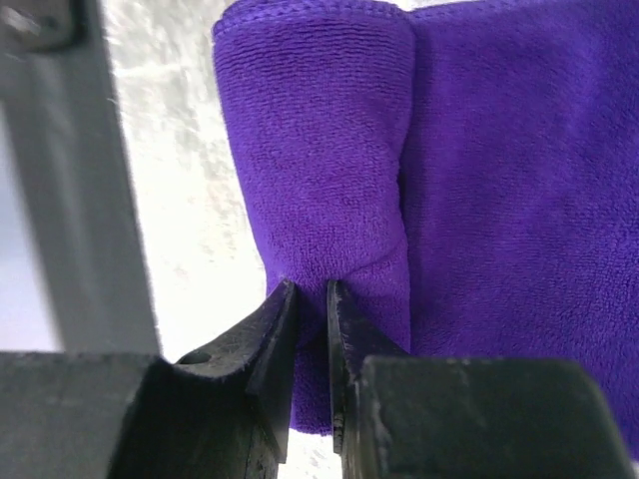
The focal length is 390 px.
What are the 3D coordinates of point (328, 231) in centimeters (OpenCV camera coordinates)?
(0.0, -0.2, 12.7)

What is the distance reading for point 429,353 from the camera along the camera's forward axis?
6.22 inches

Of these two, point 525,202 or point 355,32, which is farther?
point 525,202

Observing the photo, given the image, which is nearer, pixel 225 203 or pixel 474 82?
pixel 474 82

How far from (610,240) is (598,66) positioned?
2.13 inches

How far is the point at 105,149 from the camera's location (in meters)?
0.236

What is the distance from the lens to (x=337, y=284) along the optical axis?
13.3 centimetres

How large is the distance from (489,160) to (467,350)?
73 mm

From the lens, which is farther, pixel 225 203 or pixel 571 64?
pixel 225 203

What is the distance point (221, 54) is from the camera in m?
0.117

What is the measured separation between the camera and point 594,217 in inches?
4.93

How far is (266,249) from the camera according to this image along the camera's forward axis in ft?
0.449

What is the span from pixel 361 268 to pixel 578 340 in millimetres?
80

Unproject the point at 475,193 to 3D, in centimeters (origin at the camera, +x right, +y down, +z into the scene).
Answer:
(5.2, -1.6, 13.9)

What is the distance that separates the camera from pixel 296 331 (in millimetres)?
125

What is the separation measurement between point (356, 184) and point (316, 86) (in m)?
0.031

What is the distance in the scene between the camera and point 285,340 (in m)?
0.101

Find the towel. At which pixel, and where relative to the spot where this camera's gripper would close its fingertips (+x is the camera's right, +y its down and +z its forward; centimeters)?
[499,151], offset (6.4, -4.8, -1.6)
